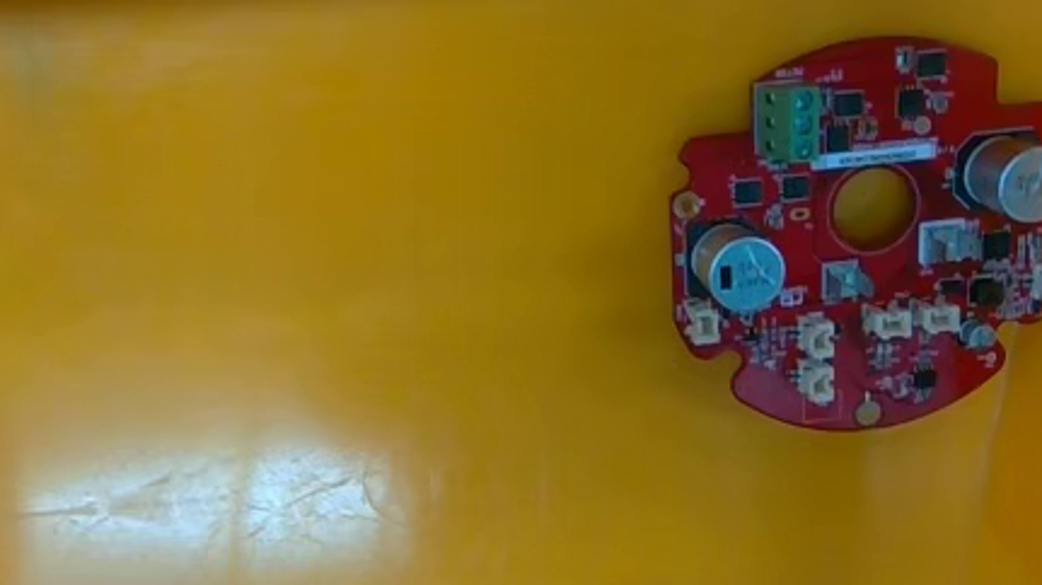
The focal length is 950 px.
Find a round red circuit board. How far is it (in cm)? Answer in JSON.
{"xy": [869, 233], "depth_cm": 21.4}
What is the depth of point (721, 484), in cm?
25.2
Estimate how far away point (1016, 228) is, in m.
0.211
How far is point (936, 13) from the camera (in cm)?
20.1
